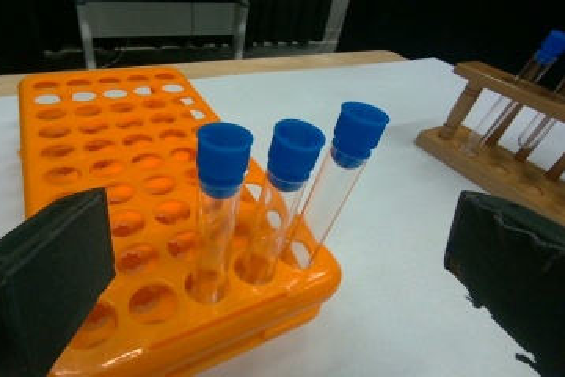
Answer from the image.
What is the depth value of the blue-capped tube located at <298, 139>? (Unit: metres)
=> 0.107
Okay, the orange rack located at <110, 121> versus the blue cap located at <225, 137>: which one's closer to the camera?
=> blue cap
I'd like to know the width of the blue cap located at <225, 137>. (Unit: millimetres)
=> 14
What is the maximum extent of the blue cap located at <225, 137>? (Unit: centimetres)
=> 2.2
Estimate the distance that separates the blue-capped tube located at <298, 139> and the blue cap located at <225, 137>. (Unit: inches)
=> 0.9
